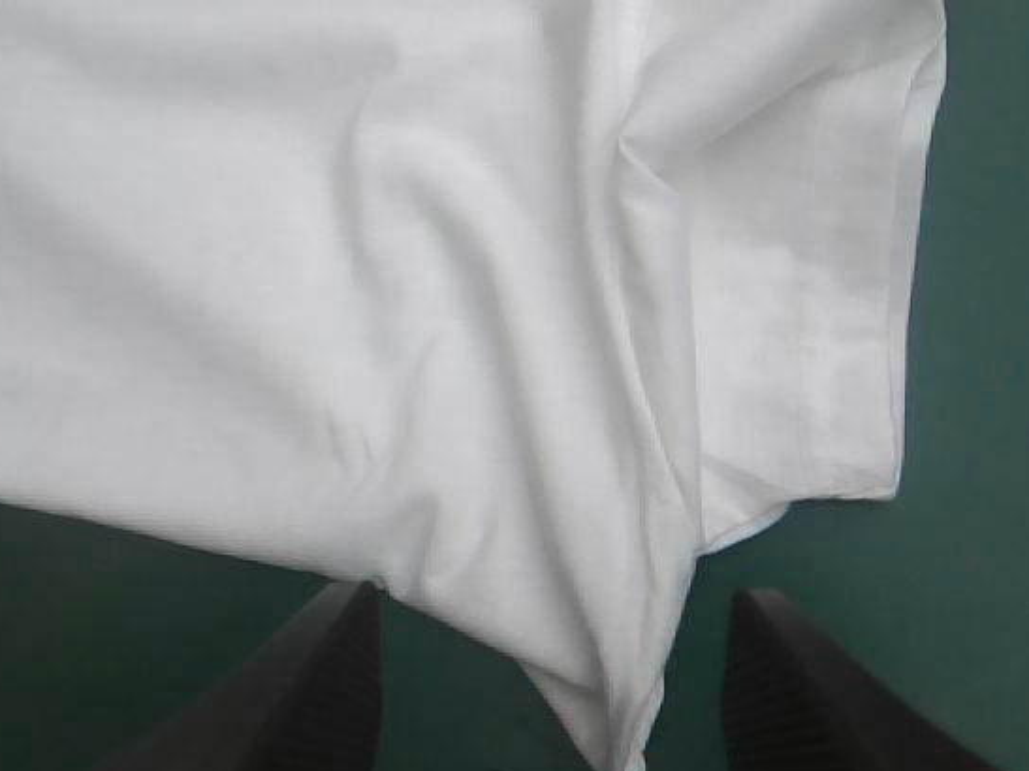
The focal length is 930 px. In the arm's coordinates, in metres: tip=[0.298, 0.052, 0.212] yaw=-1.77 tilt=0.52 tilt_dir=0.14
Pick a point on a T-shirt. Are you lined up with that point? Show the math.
T-shirt: pixel (610, 715)
Going straight down, the gripper lands at: (628, 595)
Error right in the image ≈ -0.005 m
Error up in the image ≈ -0.031 m
Image right, in the arm's axes = (cos(yaw), sin(yaw)) = (cos(-1.77), sin(-1.77)) = (-0.198, -0.980)
Image up, in the arm's axes = (-sin(yaw), cos(yaw)) = (0.980, -0.198)
Move = error right * image right + error up * image up = -0.005 * (-0.198, -0.980) + (-0.031) * (0.980, -0.198) = (-0.029, 0.011) m
Goal = tip + move = (0.298, 0.052) + (-0.029, 0.011) = (0.269, 0.063) m
Length of the move = sqrt((-0.029)^2 + 0.011^2) = 0.031 m
Lined up (within 0.02 m)? 0.031 >= 0.02, so no
